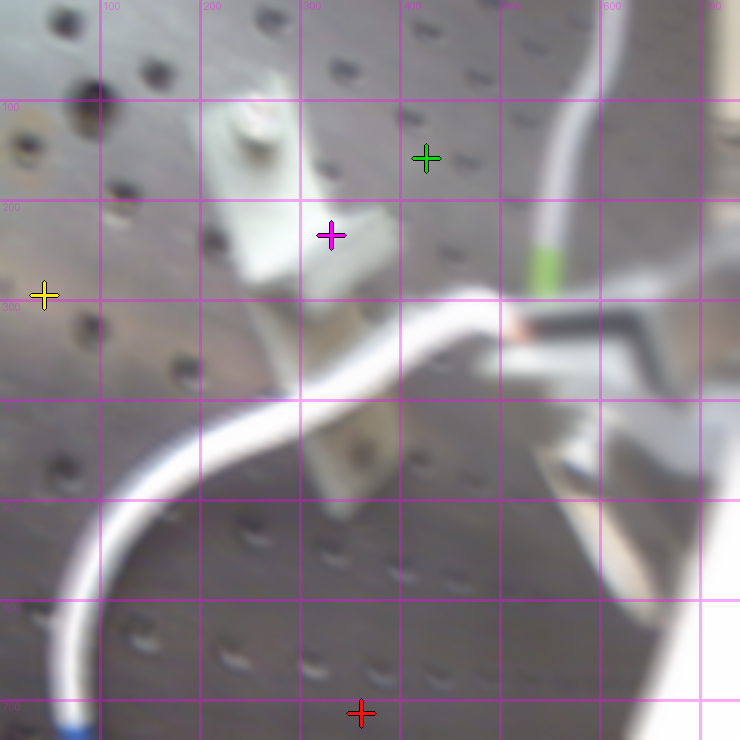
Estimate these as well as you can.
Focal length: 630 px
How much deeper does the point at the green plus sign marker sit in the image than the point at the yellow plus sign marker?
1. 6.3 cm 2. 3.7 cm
1
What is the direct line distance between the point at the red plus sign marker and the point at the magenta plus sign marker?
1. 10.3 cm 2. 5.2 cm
1
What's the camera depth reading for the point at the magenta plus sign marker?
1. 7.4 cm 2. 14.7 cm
2
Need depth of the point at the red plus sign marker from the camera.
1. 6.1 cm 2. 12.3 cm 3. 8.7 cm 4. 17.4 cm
4
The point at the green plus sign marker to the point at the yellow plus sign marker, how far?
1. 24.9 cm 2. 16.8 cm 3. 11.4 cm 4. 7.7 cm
3
